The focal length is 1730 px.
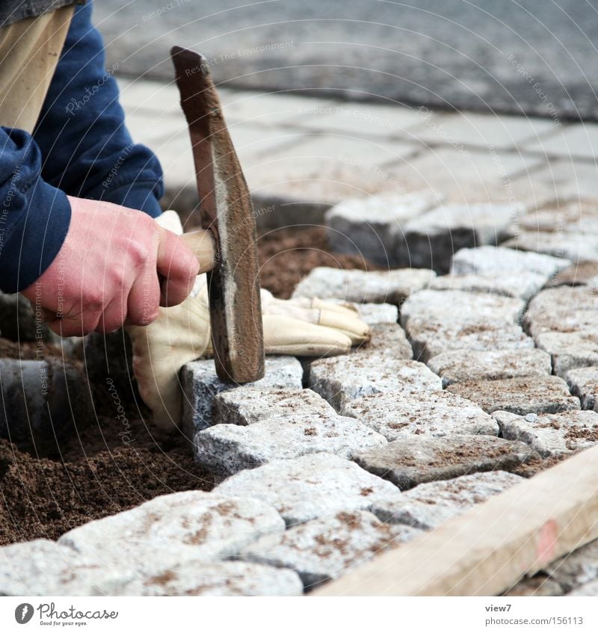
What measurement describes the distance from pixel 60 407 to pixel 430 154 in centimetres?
479

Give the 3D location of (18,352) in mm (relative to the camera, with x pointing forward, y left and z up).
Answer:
(5215, 844, -108)

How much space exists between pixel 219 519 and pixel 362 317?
235cm

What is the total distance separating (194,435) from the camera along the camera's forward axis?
4.39 m

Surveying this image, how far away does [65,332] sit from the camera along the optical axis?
386cm

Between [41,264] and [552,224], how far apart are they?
144 inches

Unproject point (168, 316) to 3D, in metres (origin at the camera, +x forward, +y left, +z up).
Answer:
(4.54, 0.34, 0.00)

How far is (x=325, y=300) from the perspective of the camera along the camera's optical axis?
5617 mm

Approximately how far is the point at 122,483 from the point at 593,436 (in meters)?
1.05

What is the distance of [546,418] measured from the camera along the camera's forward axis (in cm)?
394

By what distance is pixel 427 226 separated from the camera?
22.1ft

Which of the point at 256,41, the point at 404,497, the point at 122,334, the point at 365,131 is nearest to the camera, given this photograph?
the point at 404,497

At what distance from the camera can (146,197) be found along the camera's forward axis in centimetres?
495

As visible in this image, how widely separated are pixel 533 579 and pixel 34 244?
4.15 ft

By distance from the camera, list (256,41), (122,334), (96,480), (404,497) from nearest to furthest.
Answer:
(404,497), (96,480), (122,334), (256,41)

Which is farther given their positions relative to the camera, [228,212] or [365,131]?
[365,131]

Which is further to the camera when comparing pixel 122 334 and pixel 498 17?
pixel 498 17

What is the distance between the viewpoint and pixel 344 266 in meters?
6.65

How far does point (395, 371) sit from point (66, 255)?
46.5 inches

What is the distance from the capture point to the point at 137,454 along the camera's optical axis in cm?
413

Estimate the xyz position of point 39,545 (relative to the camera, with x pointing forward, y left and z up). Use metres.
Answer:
(2.84, 0.42, -0.38)

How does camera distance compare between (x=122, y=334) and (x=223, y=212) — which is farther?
(x=122, y=334)

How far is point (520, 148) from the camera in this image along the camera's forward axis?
30.2 ft
